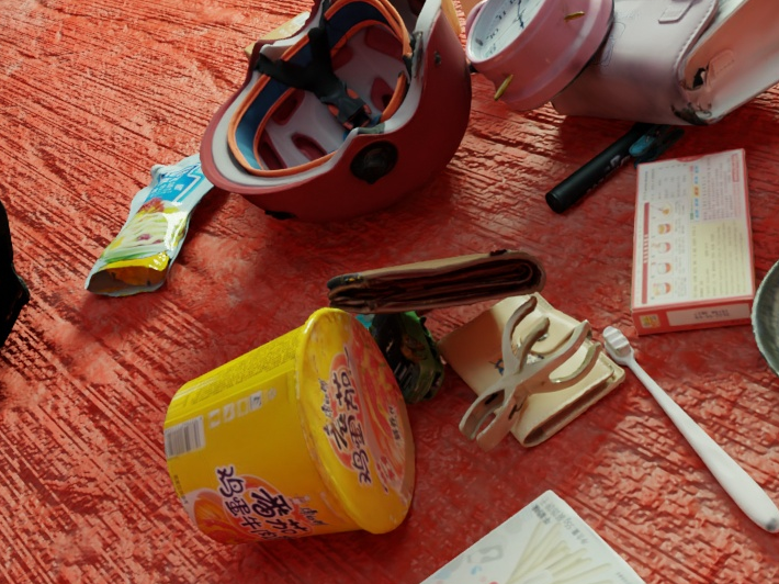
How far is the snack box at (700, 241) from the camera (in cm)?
69.1
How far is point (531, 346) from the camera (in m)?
0.656
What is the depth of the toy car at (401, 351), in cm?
70.2
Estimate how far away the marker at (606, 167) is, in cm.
79.3
